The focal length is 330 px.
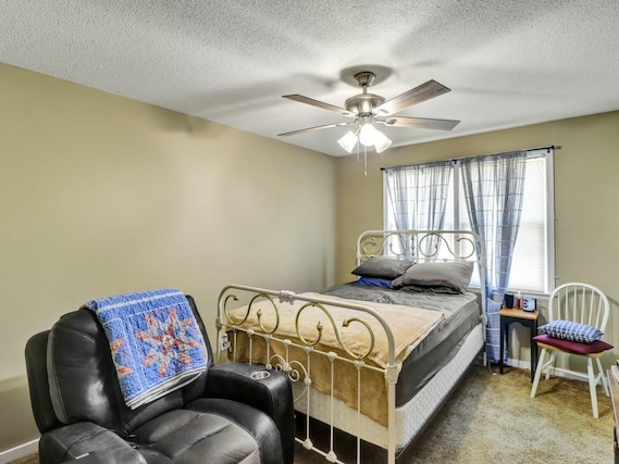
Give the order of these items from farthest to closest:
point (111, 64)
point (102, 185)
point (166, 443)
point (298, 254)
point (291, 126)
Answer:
1. point (298, 254)
2. point (291, 126)
3. point (102, 185)
4. point (111, 64)
5. point (166, 443)

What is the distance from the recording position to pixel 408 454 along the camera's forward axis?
6.73 ft

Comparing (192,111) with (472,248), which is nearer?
(192,111)

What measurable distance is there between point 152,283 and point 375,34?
2492 millimetres

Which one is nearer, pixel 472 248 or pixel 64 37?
pixel 64 37

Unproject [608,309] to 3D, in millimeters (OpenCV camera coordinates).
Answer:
(2614, 674, 2734)

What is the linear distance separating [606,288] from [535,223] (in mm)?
819

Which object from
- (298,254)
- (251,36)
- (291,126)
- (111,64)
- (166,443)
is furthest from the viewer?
(298,254)

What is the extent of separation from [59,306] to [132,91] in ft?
5.44

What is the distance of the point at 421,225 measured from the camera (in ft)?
12.9

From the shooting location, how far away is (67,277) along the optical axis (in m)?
2.39

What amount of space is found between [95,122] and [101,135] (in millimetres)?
97

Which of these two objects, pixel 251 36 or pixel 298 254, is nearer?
pixel 251 36

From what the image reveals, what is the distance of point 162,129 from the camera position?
2.89m

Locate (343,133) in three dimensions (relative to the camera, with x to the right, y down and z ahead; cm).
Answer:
(37, -108, 355)

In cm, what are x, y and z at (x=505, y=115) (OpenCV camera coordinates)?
(184, -109, 298)

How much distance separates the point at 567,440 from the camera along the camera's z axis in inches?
84.1

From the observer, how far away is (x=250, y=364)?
204 centimetres

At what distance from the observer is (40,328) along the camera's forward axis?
7.49 ft

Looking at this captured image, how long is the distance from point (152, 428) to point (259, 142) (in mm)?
2863

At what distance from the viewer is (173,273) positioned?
9.69 ft

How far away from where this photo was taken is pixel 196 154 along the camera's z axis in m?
3.12

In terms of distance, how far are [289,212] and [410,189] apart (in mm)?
1536
